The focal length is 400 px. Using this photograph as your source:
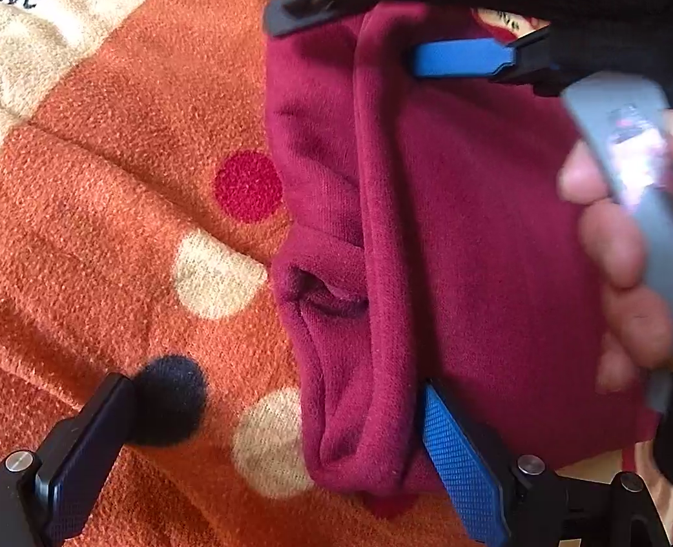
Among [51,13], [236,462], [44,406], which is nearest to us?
[44,406]

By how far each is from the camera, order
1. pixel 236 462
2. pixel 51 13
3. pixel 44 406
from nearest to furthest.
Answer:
1. pixel 44 406
2. pixel 236 462
3. pixel 51 13

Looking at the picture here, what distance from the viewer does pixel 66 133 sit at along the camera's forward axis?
4.49 inches

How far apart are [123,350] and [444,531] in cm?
12.8

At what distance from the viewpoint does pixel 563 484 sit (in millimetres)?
67

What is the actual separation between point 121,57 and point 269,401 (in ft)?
0.508

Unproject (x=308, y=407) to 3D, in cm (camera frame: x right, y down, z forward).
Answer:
(-0.8, 4.0, 11.6)

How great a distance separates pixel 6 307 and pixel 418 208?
0.448 ft

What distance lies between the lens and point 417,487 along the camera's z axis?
0.357ft

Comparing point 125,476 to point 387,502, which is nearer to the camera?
point 125,476

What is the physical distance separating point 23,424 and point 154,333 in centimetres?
5.0

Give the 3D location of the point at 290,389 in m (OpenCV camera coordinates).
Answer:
(-0.014, 0.037, 0.122)

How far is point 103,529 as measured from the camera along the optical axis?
0.077 meters

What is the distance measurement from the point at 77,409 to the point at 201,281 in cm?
5.7

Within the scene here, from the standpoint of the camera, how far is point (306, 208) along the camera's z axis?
5.39 inches

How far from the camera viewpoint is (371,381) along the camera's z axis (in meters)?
0.115

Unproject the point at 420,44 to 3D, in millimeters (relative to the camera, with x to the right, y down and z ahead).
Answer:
(43, -106, 162)

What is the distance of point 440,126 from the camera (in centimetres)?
15.5

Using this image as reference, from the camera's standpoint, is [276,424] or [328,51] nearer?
[276,424]

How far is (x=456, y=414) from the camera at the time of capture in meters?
0.095

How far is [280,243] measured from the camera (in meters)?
0.146

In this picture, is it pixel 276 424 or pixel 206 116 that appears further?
pixel 206 116

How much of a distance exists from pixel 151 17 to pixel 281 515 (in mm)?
221
